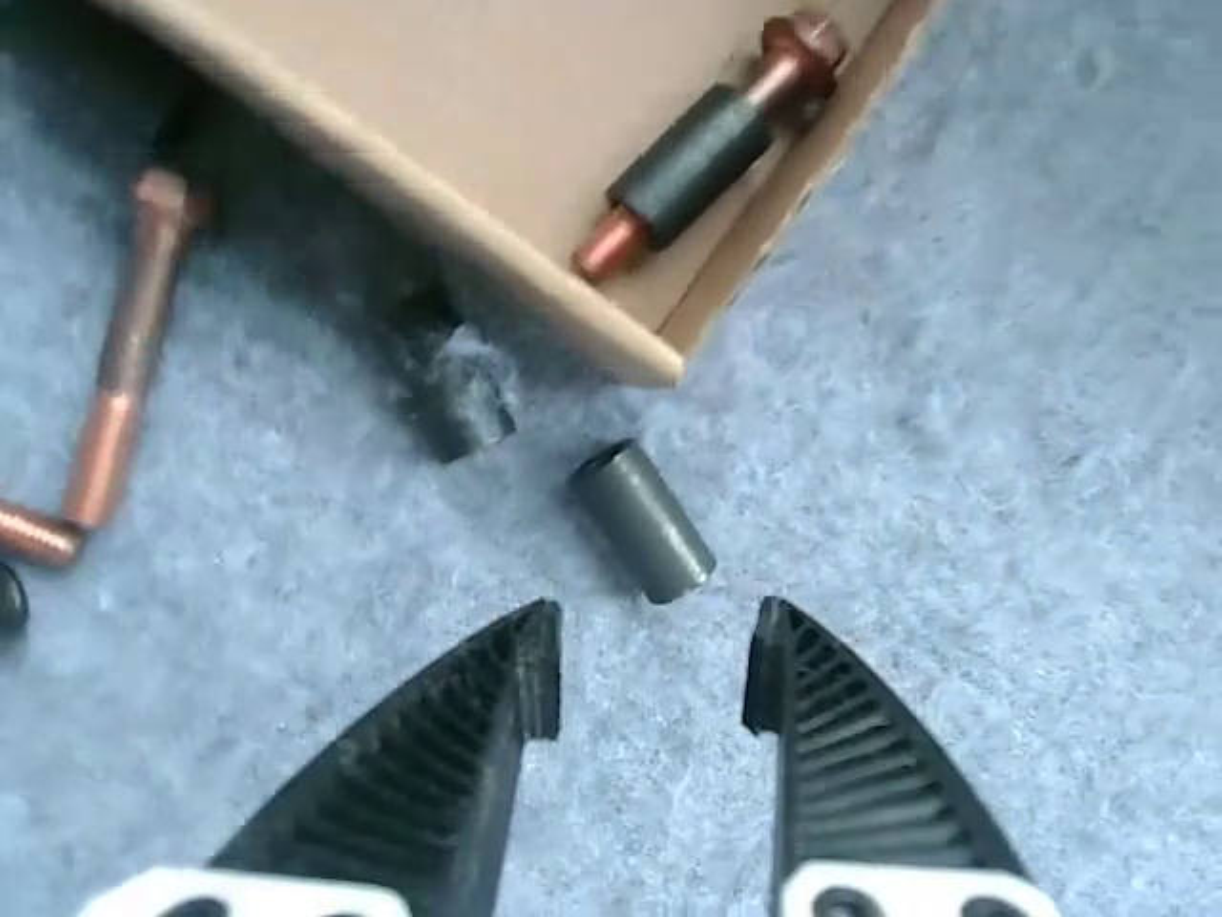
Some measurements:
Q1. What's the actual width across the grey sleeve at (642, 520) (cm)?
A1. 1.8 cm.

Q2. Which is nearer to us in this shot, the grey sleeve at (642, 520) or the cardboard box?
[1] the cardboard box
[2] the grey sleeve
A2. 1

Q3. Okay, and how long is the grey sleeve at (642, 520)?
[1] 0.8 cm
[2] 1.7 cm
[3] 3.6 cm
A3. 3

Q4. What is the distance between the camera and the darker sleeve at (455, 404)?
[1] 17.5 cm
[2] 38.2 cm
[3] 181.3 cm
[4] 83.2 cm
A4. 1

